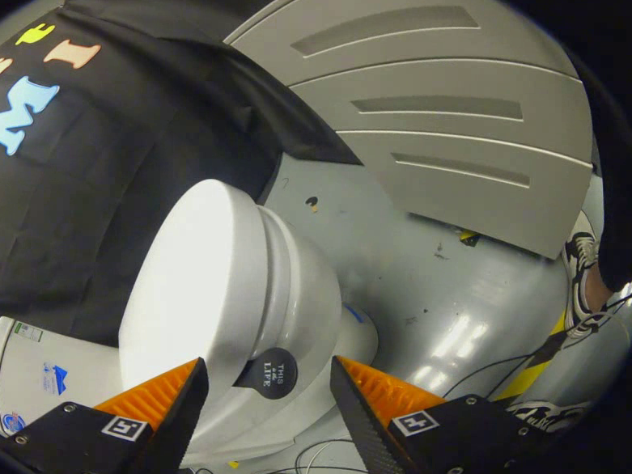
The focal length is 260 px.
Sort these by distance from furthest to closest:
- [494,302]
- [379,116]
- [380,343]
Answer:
[380,343] → [494,302] → [379,116]

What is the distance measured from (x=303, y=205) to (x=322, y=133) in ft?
1.005

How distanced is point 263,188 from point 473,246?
86.2 centimetres

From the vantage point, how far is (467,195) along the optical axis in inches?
13.36

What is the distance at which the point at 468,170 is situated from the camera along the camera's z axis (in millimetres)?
289

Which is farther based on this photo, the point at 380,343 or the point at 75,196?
the point at 75,196

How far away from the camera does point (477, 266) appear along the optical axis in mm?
453

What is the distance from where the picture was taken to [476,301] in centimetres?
42.4

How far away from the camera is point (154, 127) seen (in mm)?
764

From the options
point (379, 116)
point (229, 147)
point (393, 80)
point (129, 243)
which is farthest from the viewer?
point (229, 147)

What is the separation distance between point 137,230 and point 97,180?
0.883ft

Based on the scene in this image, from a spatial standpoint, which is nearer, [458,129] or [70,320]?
[458,129]

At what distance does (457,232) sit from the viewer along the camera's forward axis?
50.7 centimetres

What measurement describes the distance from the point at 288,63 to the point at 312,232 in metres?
0.562

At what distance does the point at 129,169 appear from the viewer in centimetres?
74.0

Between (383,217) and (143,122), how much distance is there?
0.891 meters

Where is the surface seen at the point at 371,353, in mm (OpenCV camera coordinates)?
(118, 256, 463)

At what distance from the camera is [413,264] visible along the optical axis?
541 mm

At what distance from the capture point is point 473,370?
0.359 metres

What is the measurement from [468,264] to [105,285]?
1142 mm

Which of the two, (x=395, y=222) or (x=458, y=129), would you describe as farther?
(x=395, y=222)

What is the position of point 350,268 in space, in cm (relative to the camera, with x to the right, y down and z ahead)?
(8.6, 8.5, 63.8)

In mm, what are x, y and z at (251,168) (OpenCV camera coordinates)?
(-258, -329, 1042)
